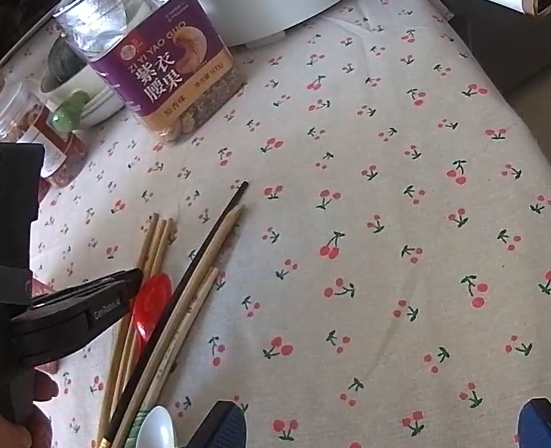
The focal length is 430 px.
Depth of the white spoon at x=155, y=435 from the viewer? Seen from the camera, the white spoon at x=155, y=435 lies at a depth of 9 in.
depth from camera for the spot at pixel x=196, y=241 Seen from the camera, the spot at pixel x=196, y=241 lies at a depth of 12 in.
How far away does the spot at pixel x=391, y=102 sit from the point where this was shot? The picture puts the spot at pixel x=391, y=102 at a depth of 11 in.
How far is the spot at pixel x=146, y=425 from where the picture was taken? Judging by eye, the spot at pixel x=146, y=425 is 9 in from the camera.
